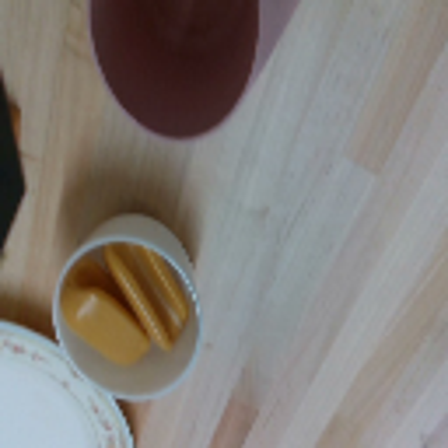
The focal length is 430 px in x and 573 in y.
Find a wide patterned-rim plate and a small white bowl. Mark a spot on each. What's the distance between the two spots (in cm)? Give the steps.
Wide patterned-rim plate: at (43, 400), depth ≈ 42.4 cm
Small white bowl: at (159, 372), depth ≈ 34.6 cm
Offset in the image plane ≈ 13.0 cm
Depth offset = 42.4 − 34.6 = 7.8 cm
Total distance = √(offset in the image plane² + depth offset²) = √(13.0² + 7.8²) = 15.2 cm
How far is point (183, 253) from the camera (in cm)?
33.6
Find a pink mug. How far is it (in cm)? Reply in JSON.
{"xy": [176, 68], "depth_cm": 26.6}
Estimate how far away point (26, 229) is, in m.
0.35
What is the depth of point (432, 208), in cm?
32.8
